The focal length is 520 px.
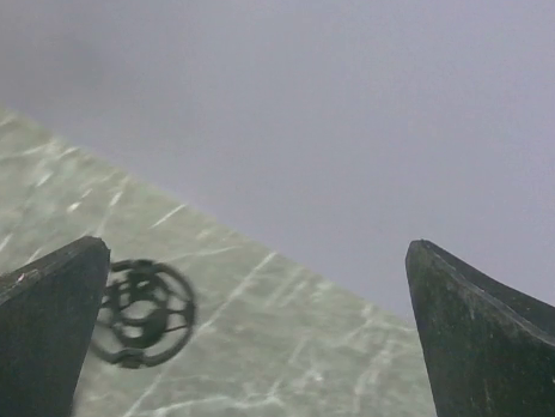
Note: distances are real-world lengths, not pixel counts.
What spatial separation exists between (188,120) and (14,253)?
27.5 centimetres

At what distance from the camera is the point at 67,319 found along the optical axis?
124mm

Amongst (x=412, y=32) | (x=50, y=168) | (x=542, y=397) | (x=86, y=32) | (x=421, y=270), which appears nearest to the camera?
(x=542, y=397)

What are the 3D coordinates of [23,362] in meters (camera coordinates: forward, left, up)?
(0.104, 0.051, -0.030)

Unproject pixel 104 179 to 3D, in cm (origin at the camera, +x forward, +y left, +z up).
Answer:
(75.4, 25.3, 4.3)

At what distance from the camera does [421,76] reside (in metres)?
0.51

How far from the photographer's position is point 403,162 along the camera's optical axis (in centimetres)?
59.0

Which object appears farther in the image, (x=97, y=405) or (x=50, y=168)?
(x=50, y=168)

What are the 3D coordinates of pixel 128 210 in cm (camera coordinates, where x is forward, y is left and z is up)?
(73.9, 21.3, -0.2)

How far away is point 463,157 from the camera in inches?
21.98

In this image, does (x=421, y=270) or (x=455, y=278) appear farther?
(x=421, y=270)

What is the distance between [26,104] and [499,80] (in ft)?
2.07

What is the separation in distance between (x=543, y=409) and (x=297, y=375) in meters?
0.64

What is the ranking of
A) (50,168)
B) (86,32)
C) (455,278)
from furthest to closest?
(50,168) > (86,32) > (455,278)

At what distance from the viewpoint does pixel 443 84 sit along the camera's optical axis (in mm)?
509

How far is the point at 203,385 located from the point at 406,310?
315 millimetres

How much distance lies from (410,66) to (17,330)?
474 millimetres

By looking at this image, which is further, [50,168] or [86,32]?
[50,168]

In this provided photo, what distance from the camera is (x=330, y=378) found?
701mm

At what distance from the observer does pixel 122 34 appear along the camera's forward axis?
23.61 inches

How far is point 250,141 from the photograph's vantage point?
0.65 m

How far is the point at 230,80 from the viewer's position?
595 millimetres

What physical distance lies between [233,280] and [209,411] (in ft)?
0.58
